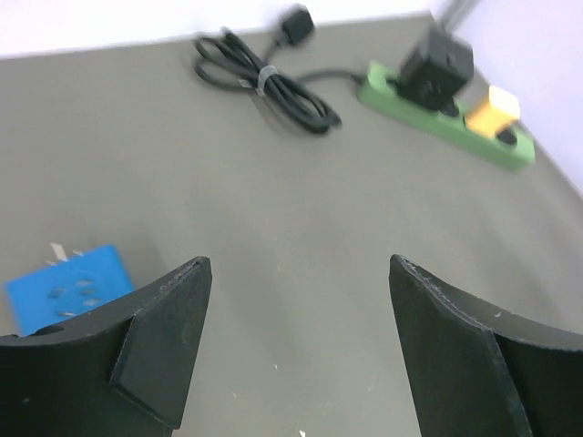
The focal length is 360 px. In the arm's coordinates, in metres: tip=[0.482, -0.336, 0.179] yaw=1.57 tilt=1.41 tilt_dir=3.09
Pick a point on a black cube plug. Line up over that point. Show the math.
Black cube plug: at (438, 67)
Where the gripper would land: (237, 338)
Error right in the image ≈ 0.173 m
Error up in the image ≈ 0.272 m
Image right, in the arm's axes = (cos(yaw), sin(yaw)) = (cos(1.57), sin(1.57)) = (0.001, 1.000)
Image up, in the arm's axes = (-sin(yaw), cos(yaw)) = (-1.000, 0.001)
Move = error right × image right + error up × image up = 0.173 × (0.001, 1.000) + 0.272 × (-1.000, 0.001) = (-0.272, 0.173) m
Goal = tip + move = (0.482, -0.336) + (-0.272, 0.173) = (0.210, -0.163) m
Distance to move = √((-0.272)² + 0.173²) = 0.322 m
Lined up before moving (within 0.02 m)? 0.322 ≥ 0.02, so no
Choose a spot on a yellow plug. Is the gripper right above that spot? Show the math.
Yellow plug: at (496, 111)
Where the gripper would land: (237, 338)
Error right in the image ≈ 0.268 m
Error up in the image ≈ 0.261 m
Image right, in the arm's axes = (cos(yaw), sin(yaw)) = (cos(1.57), sin(1.57)) = (0.001, 1.000)
Image up, in the arm's axes = (-sin(yaw), cos(yaw)) = (-1.000, 0.001)
Move = error right × image right + error up × image up = 0.268 × (0.001, 1.000) + 0.261 × (-1.000, 0.001) = (-0.261, 0.268) m
Goal = tip + move = (0.482, -0.336) + (-0.261, 0.268) = (0.221, -0.068) m
Distance to move = √((-0.261)² + 0.268²) = 0.374 m
Lined up (within 0.02 m)? 0.374 ≥ 0.02, so no
